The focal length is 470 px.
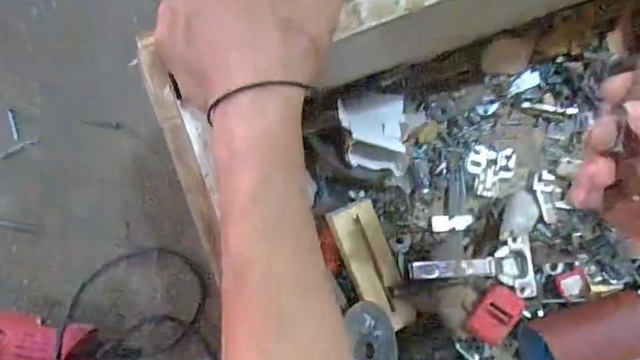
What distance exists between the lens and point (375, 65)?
450 millimetres

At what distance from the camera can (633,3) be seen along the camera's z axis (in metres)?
0.45

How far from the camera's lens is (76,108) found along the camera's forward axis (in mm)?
565

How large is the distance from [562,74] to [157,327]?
1.716ft

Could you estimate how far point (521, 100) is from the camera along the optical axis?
0.48m

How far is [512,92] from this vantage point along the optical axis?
47.7cm

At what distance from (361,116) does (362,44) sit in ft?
0.22

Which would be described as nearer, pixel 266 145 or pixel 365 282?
pixel 266 145

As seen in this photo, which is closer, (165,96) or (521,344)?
(165,96)

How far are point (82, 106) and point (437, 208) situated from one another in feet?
1.43

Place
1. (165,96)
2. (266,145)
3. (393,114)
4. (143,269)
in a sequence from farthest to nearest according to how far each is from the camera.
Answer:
(143,269), (393,114), (165,96), (266,145)

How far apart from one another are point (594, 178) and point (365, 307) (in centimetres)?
26.0

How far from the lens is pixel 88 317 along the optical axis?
1.639 feet

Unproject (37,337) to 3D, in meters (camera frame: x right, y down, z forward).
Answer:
(-0.327, 0.182, 0.544)

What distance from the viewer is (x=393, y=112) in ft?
1.46

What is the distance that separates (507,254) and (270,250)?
30.4 cm

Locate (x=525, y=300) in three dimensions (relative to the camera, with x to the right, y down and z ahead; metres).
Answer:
(0.199, 0.116, 0.455)

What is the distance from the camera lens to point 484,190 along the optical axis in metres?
0.48

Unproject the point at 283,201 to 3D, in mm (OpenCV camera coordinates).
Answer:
(-18, 11, 230)

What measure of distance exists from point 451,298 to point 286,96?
1.046 feet

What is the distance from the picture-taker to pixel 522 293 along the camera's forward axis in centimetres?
44.9

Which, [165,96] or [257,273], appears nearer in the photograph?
[257,273]

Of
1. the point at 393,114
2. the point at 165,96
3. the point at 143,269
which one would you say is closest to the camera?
the point at 165,96
